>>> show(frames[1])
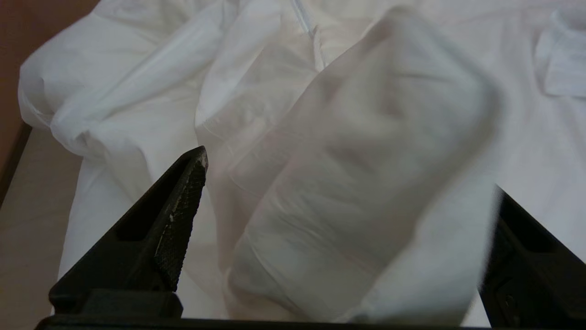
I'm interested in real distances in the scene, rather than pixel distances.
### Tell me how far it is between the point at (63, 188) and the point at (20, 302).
That's roughly 0.489 metres.

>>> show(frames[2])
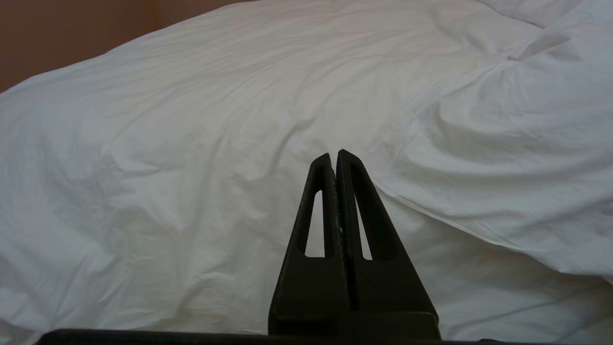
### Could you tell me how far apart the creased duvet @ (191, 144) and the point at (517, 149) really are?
Around 0.432 metres.

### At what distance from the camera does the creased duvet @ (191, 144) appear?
That's 0.462 metres.

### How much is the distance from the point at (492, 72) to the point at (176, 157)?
~0.448 metres

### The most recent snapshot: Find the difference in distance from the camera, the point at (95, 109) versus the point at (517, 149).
0.170 metres behind.

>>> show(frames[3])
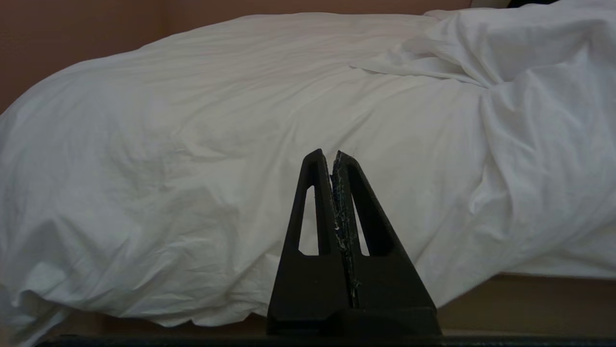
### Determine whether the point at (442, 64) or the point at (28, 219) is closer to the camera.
The point at (28, 219) sits closer.

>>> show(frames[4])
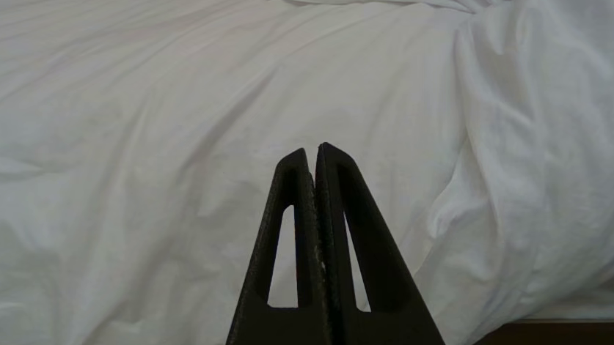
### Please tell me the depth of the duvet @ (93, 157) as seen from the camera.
0.444 metres, roughly.

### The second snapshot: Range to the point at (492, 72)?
0.391 metres from the camera.

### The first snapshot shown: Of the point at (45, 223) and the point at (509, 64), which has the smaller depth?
The point at (509, 64) is closest.

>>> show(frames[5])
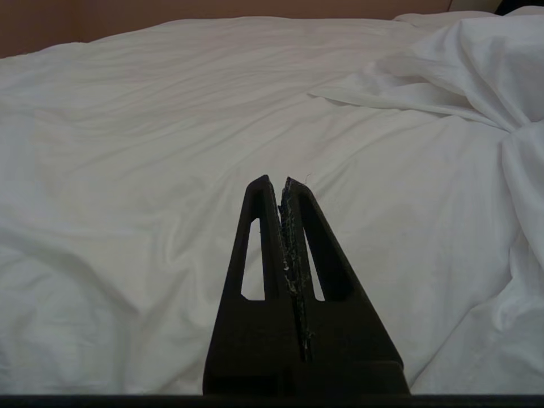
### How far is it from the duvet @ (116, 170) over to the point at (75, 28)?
2.607 metres or so.

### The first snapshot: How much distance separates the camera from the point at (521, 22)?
0.516 metres.

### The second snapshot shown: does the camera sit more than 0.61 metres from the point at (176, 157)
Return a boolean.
false

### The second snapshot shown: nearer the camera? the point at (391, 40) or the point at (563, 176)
The closer one is the point at (563, 176).

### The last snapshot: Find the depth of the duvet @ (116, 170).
The camera is 0.416 metres from the duvet @ (116, 170).

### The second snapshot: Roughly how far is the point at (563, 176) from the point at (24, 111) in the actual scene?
I'd say 0.820 metres.

